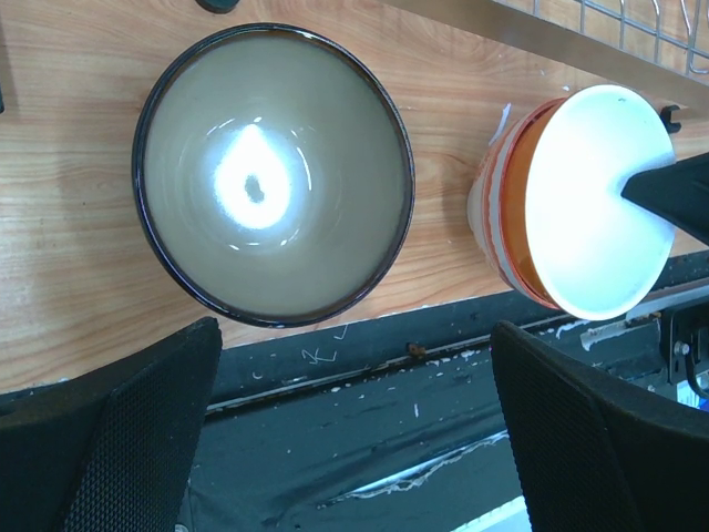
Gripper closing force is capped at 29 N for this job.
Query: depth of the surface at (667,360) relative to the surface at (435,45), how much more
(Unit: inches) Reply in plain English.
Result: Compared with the surface at (435,45), the surface at (667,360) is farther from the lens by 5.7 inches.
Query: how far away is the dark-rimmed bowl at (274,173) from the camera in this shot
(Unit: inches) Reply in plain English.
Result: From where the picture was taken, the dark-rimmed bowl at (274,173) is about 9.0 inches away.
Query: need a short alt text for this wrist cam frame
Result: Gripper over a wooden table with dishes
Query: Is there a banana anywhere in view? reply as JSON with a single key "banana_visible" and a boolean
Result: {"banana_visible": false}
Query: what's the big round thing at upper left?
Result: It's a bowl with a grey-beige inside and a dark rim.
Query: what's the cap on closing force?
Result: 29 N
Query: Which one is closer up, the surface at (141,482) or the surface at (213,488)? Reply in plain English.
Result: Of the surface at (141,482) and the surface at (213,488), the shallower in depth is the surface at (141,482).
